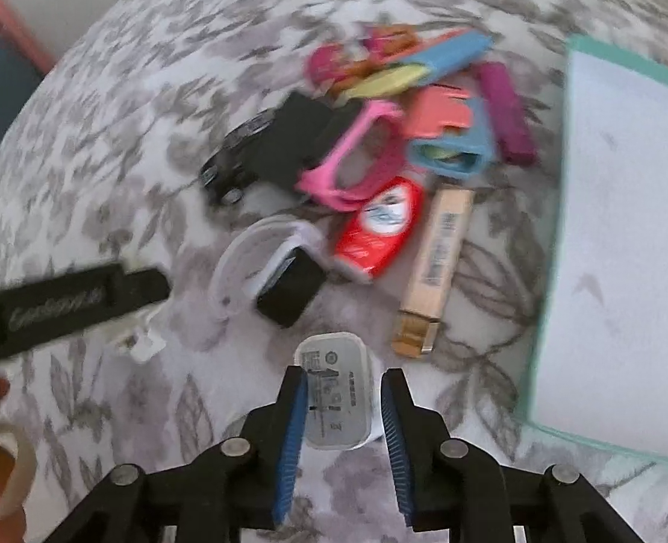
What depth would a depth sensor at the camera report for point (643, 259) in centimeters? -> It's about 14.0 cm away.
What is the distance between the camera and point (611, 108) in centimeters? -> Estimated at 17.1 cm.
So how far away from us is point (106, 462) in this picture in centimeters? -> The depth is 18.0 cm.
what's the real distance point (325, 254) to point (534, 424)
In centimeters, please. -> Around 12.6 cm.
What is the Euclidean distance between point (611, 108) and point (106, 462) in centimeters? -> Somewhere around 39.2 cm.
